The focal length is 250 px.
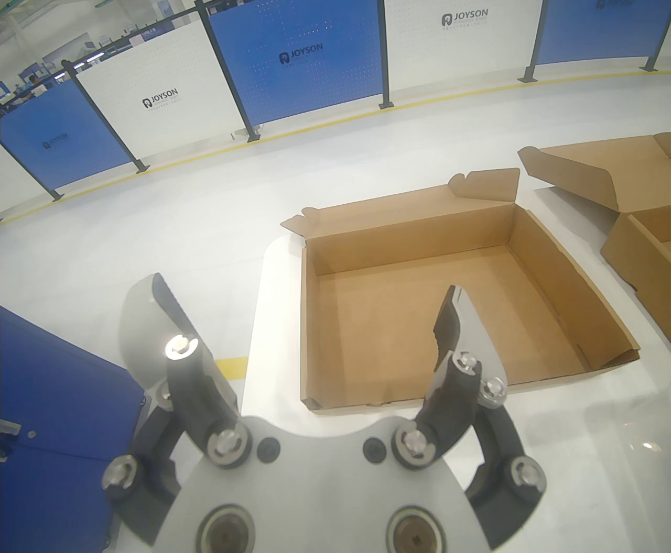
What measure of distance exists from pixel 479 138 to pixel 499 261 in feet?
7.016

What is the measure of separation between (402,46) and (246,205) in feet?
7.121

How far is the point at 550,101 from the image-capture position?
210.8 cm

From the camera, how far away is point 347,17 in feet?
6.868

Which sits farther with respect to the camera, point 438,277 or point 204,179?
point 204,179

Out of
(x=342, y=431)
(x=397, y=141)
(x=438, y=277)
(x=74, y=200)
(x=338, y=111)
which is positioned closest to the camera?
(x=342, y=431)

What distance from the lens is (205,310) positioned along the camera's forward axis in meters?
1.387

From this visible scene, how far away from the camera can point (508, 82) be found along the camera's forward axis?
2529 millimetres

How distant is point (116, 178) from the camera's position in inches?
123.52

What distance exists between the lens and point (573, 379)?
251 mm

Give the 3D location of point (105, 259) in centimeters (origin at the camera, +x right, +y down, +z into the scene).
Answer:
(-178.2, -13.3, 195.5)

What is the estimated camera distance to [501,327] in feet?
0.992

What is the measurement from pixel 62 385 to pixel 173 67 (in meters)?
2.968

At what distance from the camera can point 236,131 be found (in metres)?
2.961

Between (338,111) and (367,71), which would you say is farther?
(338,111)

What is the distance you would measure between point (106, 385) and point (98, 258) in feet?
5.384

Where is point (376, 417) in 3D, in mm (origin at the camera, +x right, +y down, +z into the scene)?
(56, 155, 272)

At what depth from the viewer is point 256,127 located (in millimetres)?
2955

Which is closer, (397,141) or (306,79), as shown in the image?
(397,141)

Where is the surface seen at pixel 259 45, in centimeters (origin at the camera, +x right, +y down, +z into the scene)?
(-61.9, -217.4, 224.4)

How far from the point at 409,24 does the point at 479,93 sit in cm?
98.0

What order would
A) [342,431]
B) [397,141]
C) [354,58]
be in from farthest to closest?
[354,58] > [397,141] > [342,431]

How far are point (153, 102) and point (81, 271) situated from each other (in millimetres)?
1945
